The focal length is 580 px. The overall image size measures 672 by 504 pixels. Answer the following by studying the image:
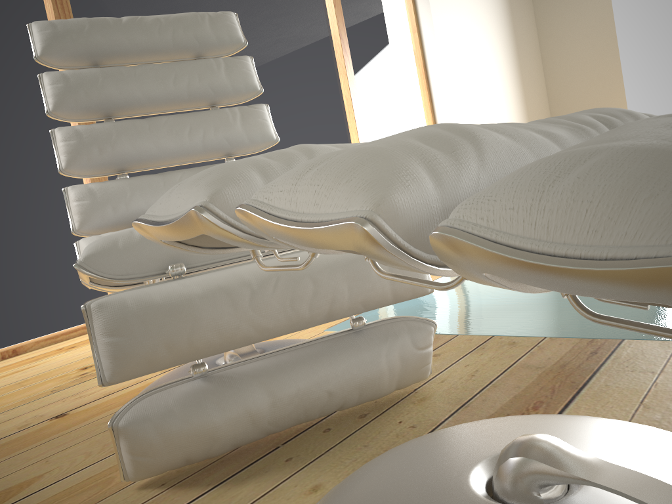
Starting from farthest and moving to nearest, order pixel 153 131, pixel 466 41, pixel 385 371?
pixel 466 41 > pixel 153 131 > pixel 385 371

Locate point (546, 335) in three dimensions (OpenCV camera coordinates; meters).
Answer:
(0.46, 0.22, 1.26)

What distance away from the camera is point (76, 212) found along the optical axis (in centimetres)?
136

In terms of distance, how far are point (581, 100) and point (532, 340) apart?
17.5 ft

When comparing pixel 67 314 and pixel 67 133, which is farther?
pixel 67 314

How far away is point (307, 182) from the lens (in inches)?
13.7

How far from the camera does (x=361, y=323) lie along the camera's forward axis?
101 centimetres

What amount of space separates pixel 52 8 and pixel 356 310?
7.23 ft

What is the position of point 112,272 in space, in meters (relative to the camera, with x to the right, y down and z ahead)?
(-0.34, 0.06, 0.89)

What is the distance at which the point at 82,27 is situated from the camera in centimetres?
151

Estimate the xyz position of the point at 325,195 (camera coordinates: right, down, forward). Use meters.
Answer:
(-0.01, -0.02, 0.34)

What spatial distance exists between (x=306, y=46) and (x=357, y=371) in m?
3.00

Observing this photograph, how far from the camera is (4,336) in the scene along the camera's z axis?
2208 millimetres

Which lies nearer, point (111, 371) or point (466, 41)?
point (111, 371)

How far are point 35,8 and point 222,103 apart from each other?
132cm

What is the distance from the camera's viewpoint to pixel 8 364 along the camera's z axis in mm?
2069

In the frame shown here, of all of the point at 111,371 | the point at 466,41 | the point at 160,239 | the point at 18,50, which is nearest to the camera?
the point at 160,239

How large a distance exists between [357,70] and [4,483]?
342cm

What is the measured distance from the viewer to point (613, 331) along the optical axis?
1199mm

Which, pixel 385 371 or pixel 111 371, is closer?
pixel 111 371

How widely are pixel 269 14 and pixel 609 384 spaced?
9.87 feet

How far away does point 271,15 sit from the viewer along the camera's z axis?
134 inches

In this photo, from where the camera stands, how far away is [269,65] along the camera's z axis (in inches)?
132
